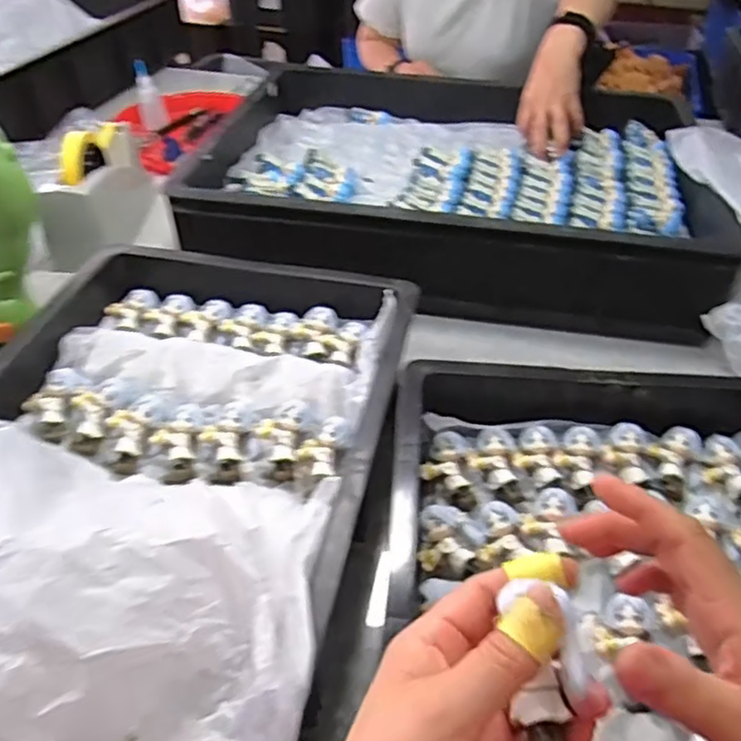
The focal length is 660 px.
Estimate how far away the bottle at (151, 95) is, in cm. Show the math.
Endpoints: (137, 59), (158, 131)
Actual span ≈ 12.3 cm
Apparent span = √((158 − 137)² + (131 − 59)²) = 75 px
Distance = focal length × actual span ÷ apparent span = 660 × 12.3 ÷ 75 = 108.2 cm
